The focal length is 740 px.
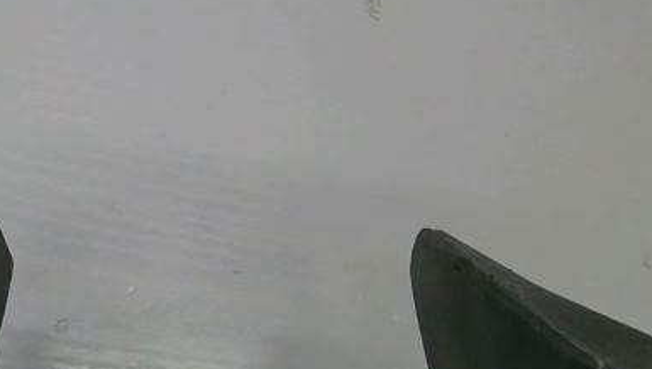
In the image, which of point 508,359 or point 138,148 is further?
point 138,148

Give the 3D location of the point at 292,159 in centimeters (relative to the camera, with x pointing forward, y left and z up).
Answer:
(23.8, 1.2, 0.8)

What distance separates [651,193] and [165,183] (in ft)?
0.55

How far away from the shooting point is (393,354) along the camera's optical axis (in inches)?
8.70

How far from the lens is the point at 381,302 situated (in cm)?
22.6

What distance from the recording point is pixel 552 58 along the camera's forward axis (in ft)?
0.93

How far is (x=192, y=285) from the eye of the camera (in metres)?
0.21

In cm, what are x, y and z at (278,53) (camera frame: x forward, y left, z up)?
(25.3, 1.7, 4.5)

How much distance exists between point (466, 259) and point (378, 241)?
113 mm

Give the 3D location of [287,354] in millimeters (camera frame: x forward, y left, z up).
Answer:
(212, 12, -48)

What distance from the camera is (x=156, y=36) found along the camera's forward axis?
0.795ft

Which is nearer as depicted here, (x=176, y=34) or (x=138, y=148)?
(x=138, y=148)

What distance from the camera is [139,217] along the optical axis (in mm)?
216

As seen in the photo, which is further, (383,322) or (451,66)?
(451,66)

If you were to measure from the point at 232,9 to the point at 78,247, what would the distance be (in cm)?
10.1

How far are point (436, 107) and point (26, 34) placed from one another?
0.14 m

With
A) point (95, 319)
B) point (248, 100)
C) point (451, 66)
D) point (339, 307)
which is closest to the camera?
point (95, 319)

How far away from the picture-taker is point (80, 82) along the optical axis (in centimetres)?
22.8

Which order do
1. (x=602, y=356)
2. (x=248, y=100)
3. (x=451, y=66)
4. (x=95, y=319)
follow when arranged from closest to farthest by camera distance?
(x=602, y=356) < (x=95, y=319) < (x=248, y=100) < (x=451, y=66)

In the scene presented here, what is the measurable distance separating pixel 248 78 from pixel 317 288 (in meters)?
0.07

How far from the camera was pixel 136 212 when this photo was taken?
0.22 m

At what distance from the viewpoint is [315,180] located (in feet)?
0.78

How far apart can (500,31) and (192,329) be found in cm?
16.1
